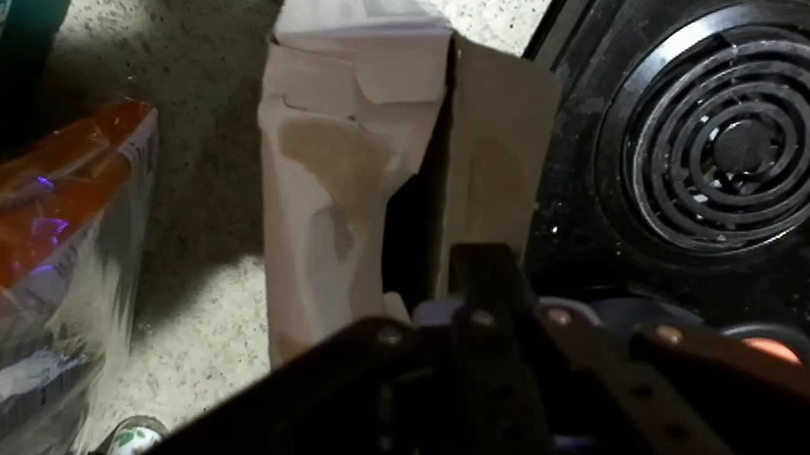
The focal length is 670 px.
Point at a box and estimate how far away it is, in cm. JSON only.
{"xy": [370, 59], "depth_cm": 19.8}
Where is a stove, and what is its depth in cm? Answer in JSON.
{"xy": [734, 45], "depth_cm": 42.2}
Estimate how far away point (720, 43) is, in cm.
42.6
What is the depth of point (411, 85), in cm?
20.1
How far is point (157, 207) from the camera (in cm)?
51.1
